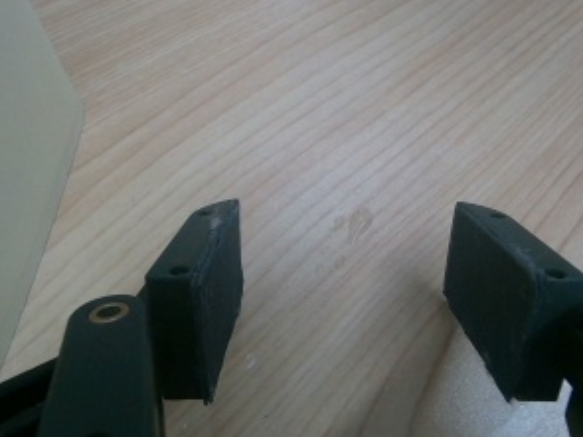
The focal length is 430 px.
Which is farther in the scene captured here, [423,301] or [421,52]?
[421,52]

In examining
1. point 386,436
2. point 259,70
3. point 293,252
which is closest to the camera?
point 386,436

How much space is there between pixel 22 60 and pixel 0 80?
0.037ft

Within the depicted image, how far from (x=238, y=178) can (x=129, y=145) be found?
38 millimetres

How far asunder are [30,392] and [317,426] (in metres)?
0.06

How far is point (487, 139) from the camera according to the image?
134mm

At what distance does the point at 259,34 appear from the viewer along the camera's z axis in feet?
0.54

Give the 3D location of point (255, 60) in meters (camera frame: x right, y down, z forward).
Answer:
(-0.013, -0.057, 0.155)

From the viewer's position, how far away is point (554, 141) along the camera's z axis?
13.3 cm

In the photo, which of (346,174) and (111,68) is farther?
(111,68)

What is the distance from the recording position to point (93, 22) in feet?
0.55

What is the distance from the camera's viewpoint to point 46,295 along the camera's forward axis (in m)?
0.11

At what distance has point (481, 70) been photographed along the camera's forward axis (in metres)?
0.15

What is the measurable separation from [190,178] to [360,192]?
0.05m

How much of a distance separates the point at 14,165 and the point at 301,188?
0.07 m

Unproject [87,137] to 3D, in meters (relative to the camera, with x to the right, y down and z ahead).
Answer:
(-0.065, -0.026, 0.139)

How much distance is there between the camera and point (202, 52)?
0.16 metres

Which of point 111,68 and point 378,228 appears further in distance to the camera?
point 111,68

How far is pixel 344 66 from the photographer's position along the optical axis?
153 mm

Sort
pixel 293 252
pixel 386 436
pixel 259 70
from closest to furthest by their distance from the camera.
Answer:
pixel 386 436, pixel 293 252, pixel 259 70

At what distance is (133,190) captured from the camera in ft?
0.42

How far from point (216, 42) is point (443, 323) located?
0.412 feet

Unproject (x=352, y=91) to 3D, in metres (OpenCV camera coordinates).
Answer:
(0.021, -0.043, 0.146)
